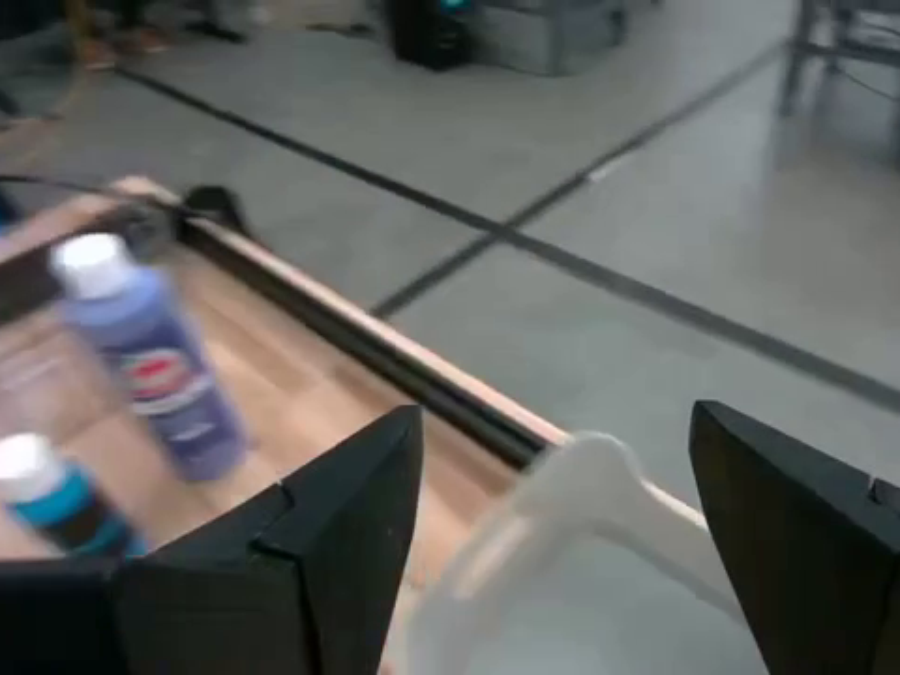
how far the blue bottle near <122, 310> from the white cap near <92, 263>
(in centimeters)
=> 2.6 cm
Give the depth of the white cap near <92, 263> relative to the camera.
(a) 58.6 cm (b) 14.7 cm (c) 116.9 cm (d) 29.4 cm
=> (d)
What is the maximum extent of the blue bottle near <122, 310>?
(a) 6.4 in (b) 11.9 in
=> (a)
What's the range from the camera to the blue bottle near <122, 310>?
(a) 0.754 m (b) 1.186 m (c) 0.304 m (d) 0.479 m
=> (c)
